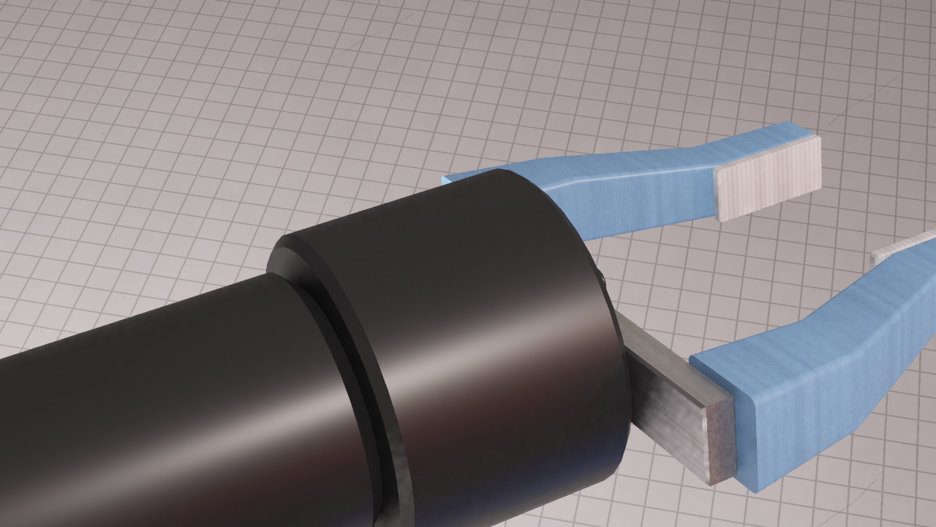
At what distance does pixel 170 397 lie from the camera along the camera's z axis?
236mm

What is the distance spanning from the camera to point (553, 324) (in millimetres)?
251

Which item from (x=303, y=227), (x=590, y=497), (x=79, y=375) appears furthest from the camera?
(x=303, y=227)

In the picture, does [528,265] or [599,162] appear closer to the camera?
[528,265]

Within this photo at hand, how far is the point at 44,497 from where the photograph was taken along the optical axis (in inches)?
8.91

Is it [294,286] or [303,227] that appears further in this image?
[303,227]

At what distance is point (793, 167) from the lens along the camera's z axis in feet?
1.07

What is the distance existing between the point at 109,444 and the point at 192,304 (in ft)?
0.10

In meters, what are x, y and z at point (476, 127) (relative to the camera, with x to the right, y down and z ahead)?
(0.005, -0.075, 0.883)

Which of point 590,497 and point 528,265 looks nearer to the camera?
point 528,265

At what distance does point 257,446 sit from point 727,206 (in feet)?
0.41

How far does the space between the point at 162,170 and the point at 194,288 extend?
90 millimetres

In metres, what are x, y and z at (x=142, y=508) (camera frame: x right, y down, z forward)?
(-0.047, 0.035, 0.231)

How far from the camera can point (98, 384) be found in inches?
9.29

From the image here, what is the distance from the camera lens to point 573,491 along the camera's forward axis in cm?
27.2

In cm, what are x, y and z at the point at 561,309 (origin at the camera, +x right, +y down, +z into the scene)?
(1.5, 0.7, 25.2)

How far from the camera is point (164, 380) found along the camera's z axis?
238 millimetres

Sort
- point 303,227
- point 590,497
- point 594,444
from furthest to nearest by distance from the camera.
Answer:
point 303,227 → point 590,497 → point 594,444

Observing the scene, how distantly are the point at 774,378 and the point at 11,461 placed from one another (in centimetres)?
11.3

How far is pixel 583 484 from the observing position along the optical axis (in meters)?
0.27

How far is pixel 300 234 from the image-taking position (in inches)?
10.24

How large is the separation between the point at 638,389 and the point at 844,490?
48.7 cm

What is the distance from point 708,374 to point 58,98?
2.355 ft
